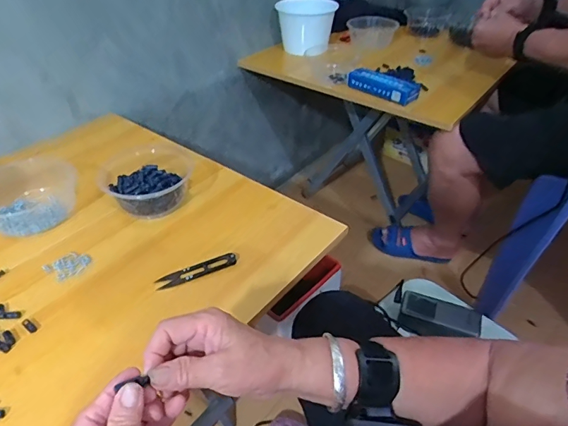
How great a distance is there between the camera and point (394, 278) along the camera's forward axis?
3.573 ft

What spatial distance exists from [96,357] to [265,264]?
0.212 meters

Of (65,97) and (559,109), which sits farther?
(65,97)

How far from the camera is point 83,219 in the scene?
592 mm

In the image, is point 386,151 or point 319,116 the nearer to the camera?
point 319,116

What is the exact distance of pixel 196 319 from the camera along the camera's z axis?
312mm

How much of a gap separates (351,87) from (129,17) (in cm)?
43.9

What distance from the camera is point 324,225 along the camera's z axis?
22.48 inches

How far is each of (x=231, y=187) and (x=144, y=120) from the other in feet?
1.184

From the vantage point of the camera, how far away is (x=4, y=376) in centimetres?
41.8

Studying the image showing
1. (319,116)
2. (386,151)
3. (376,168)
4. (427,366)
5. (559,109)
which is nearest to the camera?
(427,366)

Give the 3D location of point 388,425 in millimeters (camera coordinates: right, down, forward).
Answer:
(81, 165, 326)

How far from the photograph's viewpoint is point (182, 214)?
59.8 centimetres

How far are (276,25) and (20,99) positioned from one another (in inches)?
23.58

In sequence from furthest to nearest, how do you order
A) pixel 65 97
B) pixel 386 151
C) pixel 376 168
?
pixel 386 151, pixel 376 168, pixel 65 97

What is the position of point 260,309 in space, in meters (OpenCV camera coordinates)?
(-0.028, 0.113, 0.489)

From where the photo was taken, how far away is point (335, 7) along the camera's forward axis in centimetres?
88.3

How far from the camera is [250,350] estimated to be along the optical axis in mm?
302

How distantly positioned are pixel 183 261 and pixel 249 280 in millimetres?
90

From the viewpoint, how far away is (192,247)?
0.553 m

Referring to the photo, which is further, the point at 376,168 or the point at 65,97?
the point at 376,168

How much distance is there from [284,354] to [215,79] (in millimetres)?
821

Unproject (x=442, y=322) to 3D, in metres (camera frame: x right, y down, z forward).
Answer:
(0.249, 0.173, 0.662)
